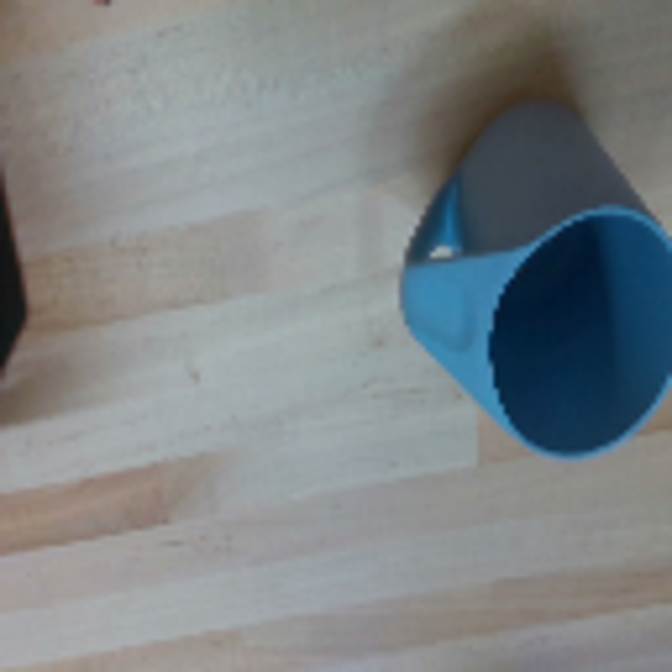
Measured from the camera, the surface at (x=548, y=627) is 44 centimetres away.
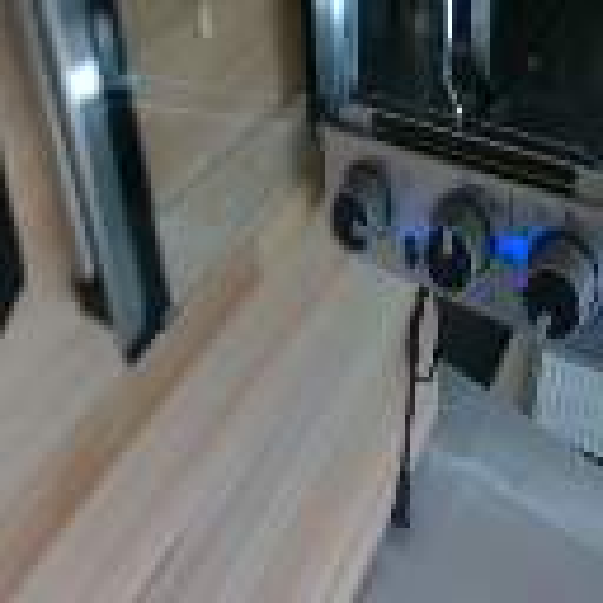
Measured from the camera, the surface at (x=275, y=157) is 38 centimetres away.
